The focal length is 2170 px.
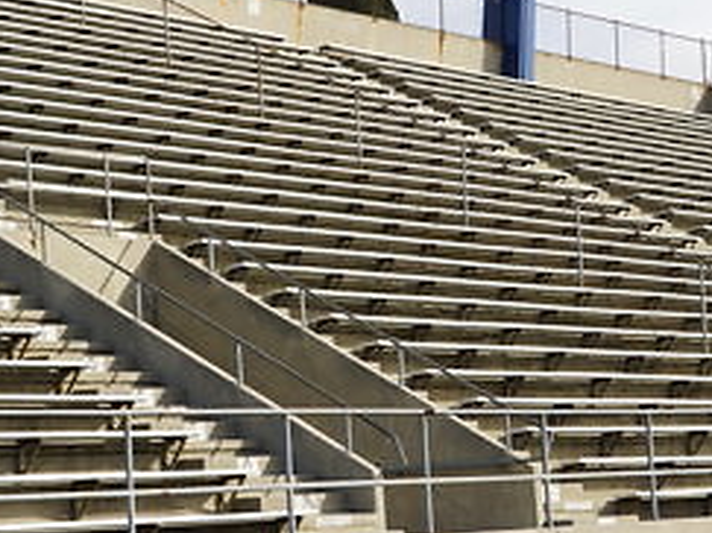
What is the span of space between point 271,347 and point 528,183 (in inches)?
377

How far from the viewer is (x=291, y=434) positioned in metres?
14.2

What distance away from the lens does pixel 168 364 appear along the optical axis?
1503cm

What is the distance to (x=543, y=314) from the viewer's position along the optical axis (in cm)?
1970

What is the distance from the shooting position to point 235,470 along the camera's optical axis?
14.0m

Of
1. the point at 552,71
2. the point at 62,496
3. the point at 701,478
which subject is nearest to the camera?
the point at 62,496

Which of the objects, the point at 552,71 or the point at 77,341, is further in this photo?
the point at 552,71

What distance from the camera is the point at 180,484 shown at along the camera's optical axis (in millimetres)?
13476

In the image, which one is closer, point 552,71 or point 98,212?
point 98,212

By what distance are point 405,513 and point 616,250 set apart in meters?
8.39

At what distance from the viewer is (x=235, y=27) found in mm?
28368

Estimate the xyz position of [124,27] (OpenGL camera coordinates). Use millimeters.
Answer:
(-2719, 2805, -25365)

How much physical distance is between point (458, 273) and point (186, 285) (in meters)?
4.13

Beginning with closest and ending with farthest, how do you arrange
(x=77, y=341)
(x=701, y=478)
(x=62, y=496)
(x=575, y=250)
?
1. (x=62, y=496)
2. (x=77, y=341)
3. (x=701, y=478)
4. (x=575, y=250)

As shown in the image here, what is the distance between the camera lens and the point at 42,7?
2498cm

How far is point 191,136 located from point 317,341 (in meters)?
5.85

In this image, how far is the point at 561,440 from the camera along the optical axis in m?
16.7

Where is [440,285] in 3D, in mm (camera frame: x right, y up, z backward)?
(759, -170, -19390)

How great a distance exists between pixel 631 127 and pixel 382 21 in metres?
3.85

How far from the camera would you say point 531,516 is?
48.4 ft

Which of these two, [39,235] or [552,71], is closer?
[39,235]

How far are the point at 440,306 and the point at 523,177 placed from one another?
22.6ft

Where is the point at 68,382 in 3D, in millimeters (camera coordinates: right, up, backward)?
(-1915, -772, -14397)
